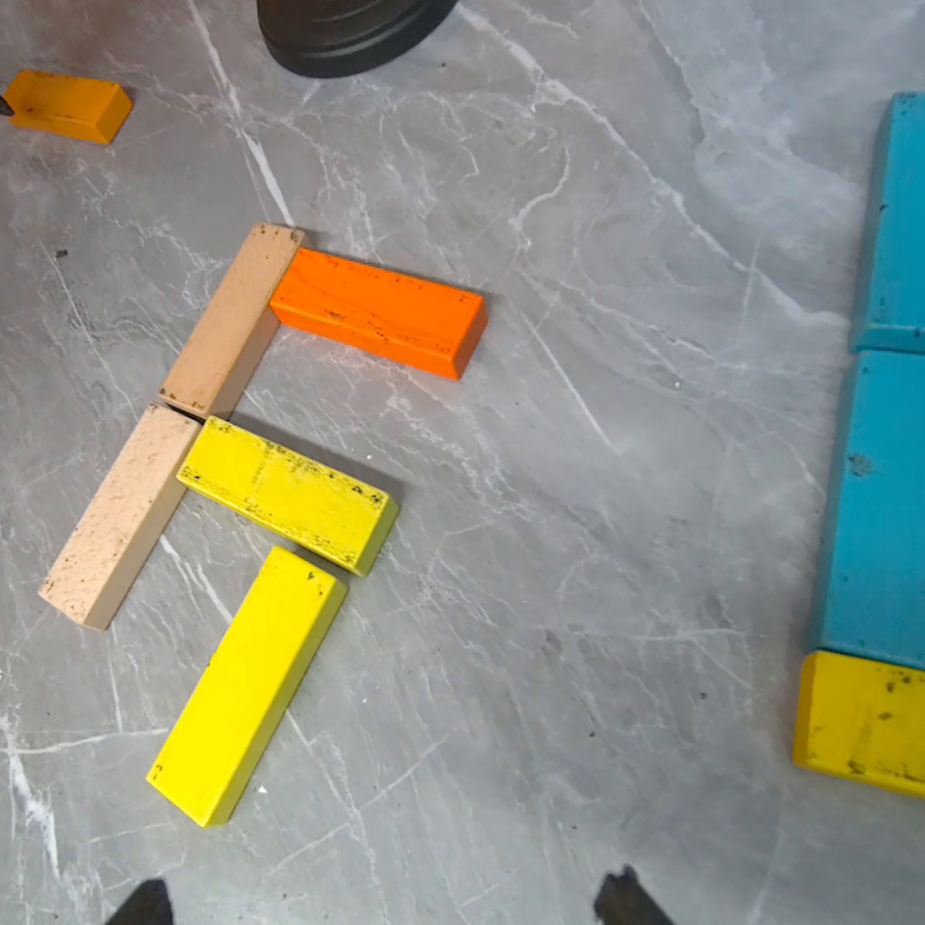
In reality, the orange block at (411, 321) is 3 cm wide.
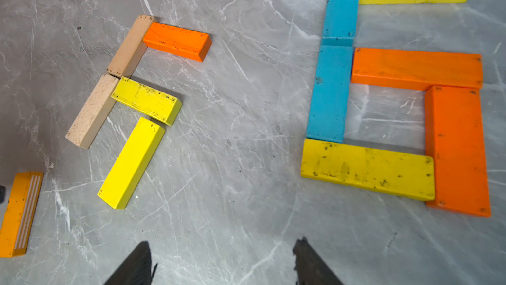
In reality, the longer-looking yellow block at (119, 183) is 3 cm wide.
